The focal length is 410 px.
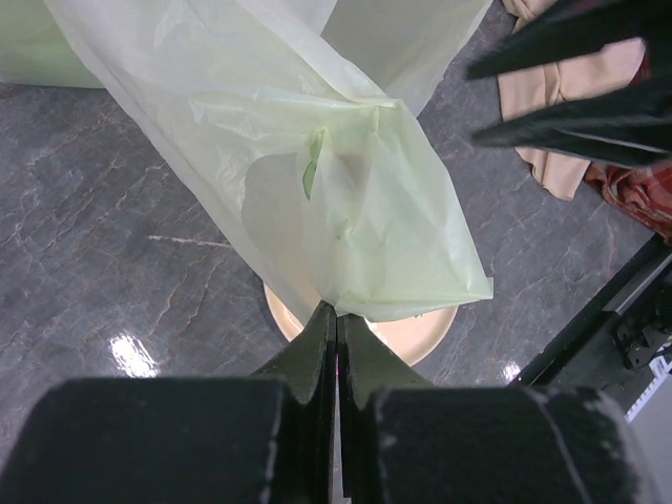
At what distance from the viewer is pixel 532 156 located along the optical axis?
0.483 metres

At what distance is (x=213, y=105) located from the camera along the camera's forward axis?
6.28 inches

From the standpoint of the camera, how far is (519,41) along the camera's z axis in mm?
179

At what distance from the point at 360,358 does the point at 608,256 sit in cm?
56.1

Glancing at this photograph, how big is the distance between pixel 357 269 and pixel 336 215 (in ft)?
0.074

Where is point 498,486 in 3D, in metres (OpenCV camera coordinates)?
(0.011, 0.017, 0.029)

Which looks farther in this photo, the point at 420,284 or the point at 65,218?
the point at 65,218

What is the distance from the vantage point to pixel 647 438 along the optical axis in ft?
1.773

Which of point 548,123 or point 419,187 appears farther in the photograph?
point 548,123

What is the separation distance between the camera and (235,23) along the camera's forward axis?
151 millimetres

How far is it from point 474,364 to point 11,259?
427 millimetres

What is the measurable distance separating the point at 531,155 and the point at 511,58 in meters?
0.327

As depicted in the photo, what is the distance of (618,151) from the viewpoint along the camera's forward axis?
184mm

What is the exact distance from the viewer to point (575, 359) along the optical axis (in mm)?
500

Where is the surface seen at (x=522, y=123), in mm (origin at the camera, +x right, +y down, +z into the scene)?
(78, -56, 177)

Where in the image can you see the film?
(315, 158)

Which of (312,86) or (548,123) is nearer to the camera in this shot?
(312,86)

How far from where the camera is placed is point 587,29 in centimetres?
17.3
